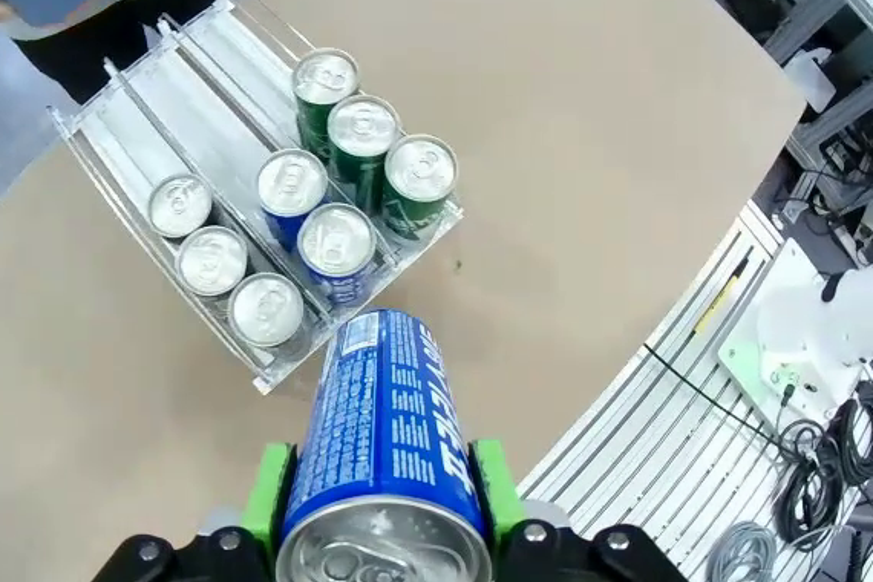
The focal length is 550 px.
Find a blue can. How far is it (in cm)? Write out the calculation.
Pixel: (293, 178)
Edge pixels: (268, 223), (312, 155)
Span in pixels = sqrt((312 - 268)**2 + (223 - 155)**2) = 81 px
Physical span ~ 5.8 cm
Depth = focal length * physical span / span in pixels = 550 * 5.8 / 81 = 39.4 cm
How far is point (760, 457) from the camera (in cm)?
62.5
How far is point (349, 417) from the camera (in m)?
0.137
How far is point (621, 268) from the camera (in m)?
0.526
